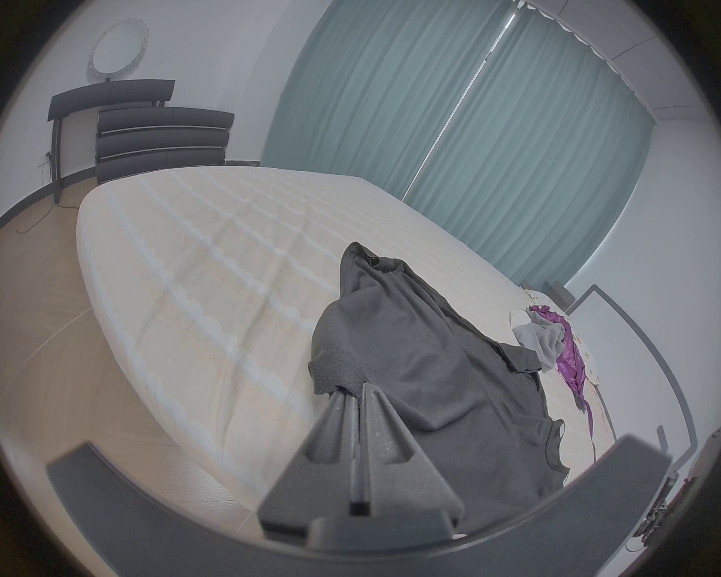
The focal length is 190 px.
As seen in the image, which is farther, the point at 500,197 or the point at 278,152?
the point at 278,152

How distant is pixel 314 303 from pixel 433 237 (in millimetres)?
769

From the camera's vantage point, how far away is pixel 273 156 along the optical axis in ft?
5.73

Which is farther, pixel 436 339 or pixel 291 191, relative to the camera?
pixel 291 191

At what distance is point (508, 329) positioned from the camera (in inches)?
19.26

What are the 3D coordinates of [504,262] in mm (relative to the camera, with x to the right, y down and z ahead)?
(1261, -227, 1447)

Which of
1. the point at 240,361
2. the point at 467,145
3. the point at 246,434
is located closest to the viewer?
the point at 246,434

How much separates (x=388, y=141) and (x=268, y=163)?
1.34 metres

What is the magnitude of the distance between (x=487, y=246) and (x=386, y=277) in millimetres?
1554

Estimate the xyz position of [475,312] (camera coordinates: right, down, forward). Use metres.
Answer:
(0.301, 0.062, 0.458)

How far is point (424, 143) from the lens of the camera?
127.3 centimetres

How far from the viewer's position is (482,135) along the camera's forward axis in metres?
1.08

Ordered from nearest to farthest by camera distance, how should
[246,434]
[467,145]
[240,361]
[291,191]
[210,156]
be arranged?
[246,434] → [240,361] → [291,191] → [467,145] → [210,156]

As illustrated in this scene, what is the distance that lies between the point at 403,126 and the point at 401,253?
144.2cm

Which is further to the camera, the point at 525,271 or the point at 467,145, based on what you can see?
the point at 525,271

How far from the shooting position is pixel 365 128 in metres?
1.36

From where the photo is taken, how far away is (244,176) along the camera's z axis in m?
0.45

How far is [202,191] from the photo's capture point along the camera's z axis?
1.019 feet

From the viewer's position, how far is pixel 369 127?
1.35 metres

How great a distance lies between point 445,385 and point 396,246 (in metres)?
0.39

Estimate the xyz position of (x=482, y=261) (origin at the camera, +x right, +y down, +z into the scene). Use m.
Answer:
(0.798, -0.179, 1.132)

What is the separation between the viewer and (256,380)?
0.15m

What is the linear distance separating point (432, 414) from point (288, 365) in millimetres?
155
